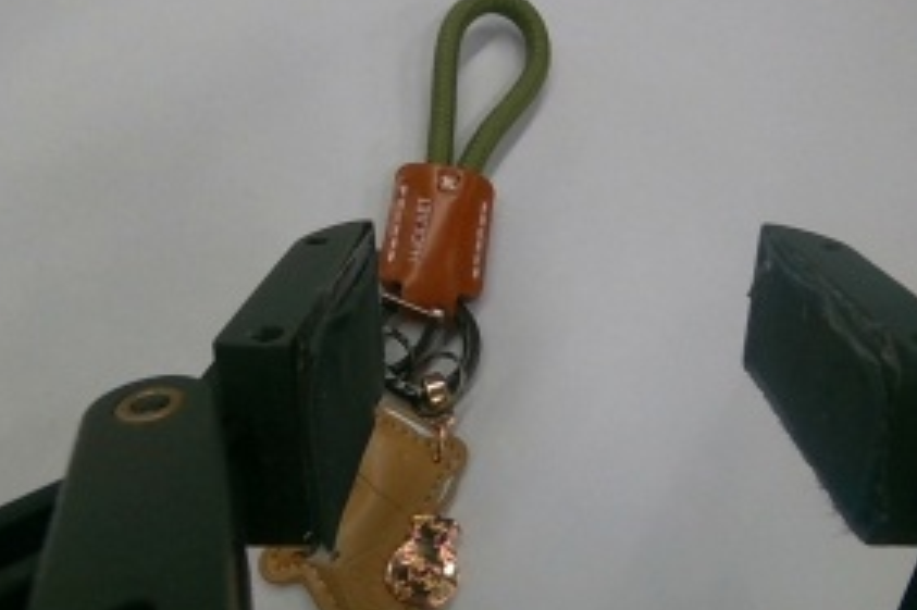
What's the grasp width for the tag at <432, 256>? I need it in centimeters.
Just about 2.4 cm.
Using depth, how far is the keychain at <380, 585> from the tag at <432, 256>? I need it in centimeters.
It comes to 7.3 cm.
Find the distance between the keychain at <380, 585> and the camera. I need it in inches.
Approximately 5.8 in.
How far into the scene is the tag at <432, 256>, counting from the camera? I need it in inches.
It's 6.6 in away.
